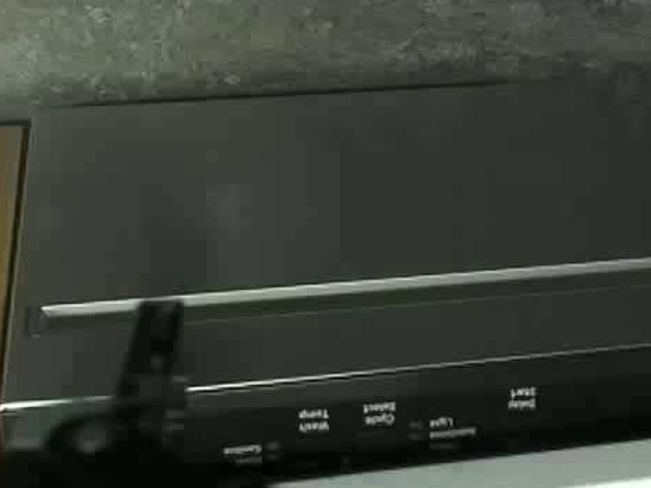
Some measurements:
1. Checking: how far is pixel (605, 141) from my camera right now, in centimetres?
It's roughly 89.1 centimetres from the lens.
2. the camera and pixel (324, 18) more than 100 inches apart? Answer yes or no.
No
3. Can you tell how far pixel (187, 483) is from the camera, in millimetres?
It's about 106 millimetres away.
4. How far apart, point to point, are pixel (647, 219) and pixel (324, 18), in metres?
That's roughly 0.599 metres.
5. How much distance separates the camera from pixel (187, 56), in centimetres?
Somewhere near 116.3 centimetres.
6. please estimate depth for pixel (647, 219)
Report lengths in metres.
The depth is 0.683 metres.
